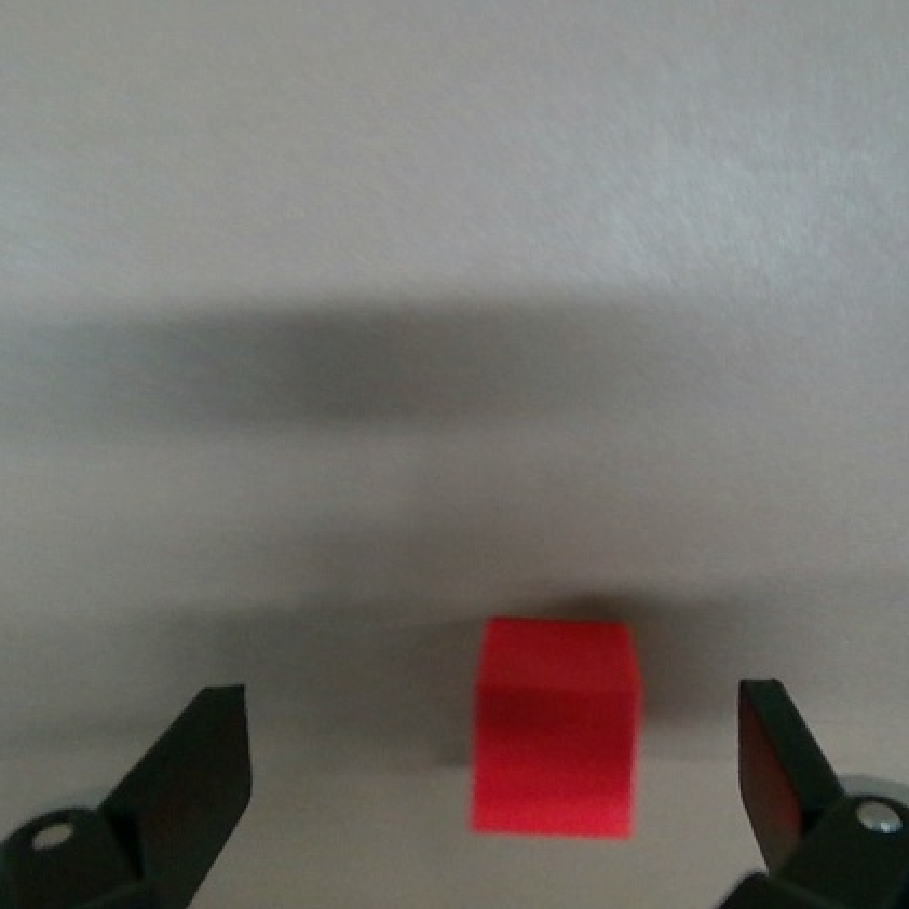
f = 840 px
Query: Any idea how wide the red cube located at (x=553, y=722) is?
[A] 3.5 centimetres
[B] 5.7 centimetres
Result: A
